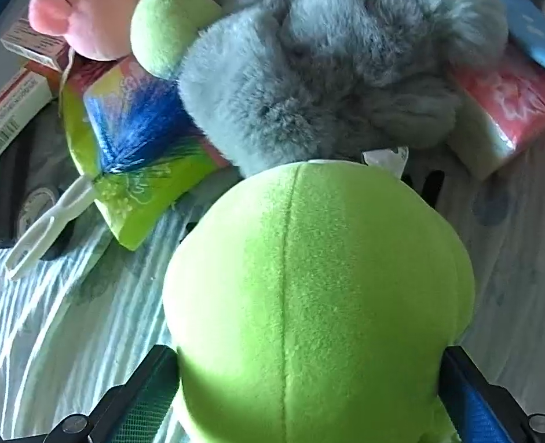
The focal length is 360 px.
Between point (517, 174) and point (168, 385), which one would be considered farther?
point (517, 174)

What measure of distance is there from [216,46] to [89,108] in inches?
5.20

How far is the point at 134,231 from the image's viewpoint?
0.20 metres

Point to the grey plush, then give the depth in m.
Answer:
(338,68), 0.129 m

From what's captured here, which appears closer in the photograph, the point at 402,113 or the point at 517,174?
the point at 402,113

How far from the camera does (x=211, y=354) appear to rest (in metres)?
0.10

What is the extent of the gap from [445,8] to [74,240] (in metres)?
0.25

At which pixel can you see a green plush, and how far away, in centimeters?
(315, 318), 8.9 centimeters

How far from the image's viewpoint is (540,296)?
157mm

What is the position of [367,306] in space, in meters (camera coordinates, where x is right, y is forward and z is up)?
(0.025, 0.089, -0.022)

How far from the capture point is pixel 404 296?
0.301 ft

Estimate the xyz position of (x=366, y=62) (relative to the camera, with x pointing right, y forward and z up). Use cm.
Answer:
(3.5, 12.6, 6.3)

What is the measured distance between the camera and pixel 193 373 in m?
0.10

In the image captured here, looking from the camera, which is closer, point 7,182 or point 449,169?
point 449,169

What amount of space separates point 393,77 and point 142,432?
5.97 inches

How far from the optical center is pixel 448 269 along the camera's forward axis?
102 mm

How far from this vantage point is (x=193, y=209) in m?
0.21

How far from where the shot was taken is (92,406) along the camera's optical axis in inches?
7.41

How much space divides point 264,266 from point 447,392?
6.6 cm
